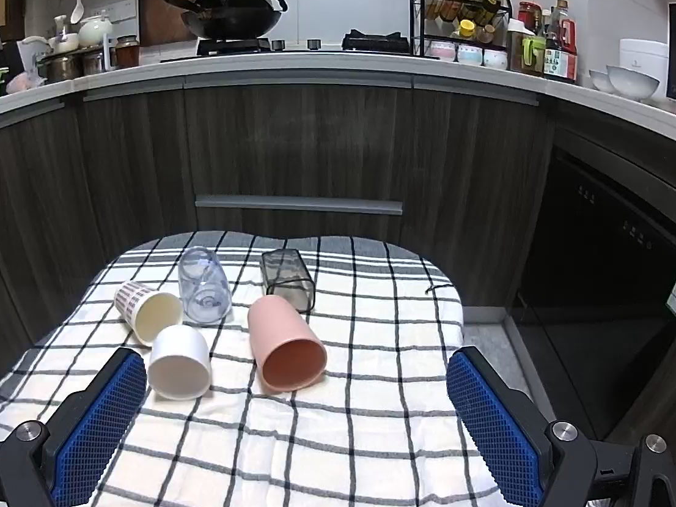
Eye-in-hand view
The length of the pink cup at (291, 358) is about 114 mm.
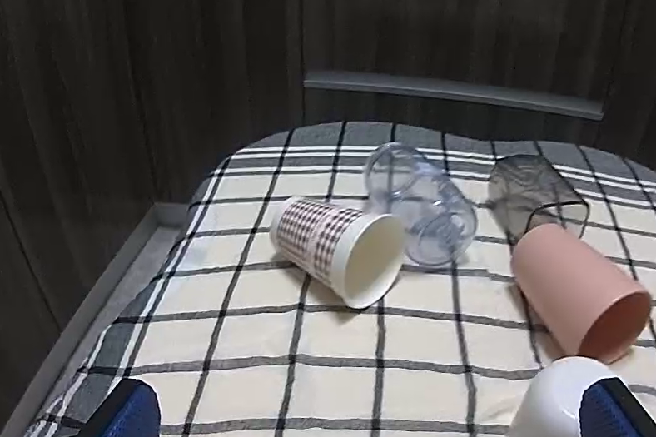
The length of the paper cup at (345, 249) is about 106 mm.
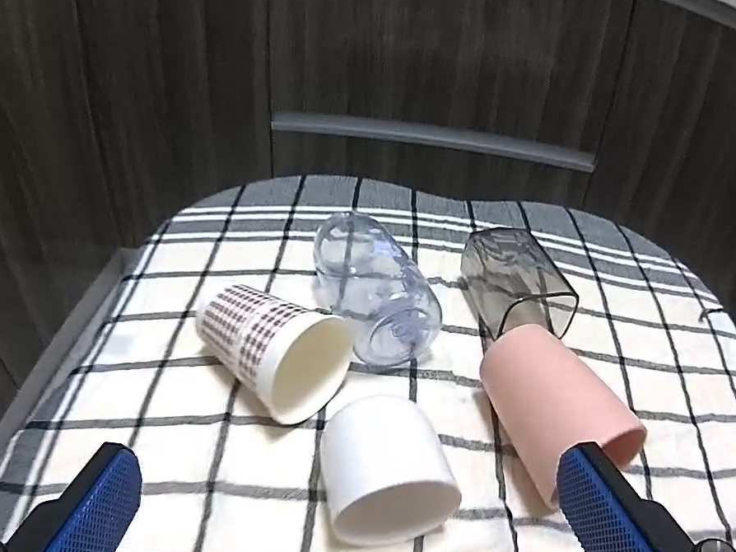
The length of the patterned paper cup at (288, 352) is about 100 mm.
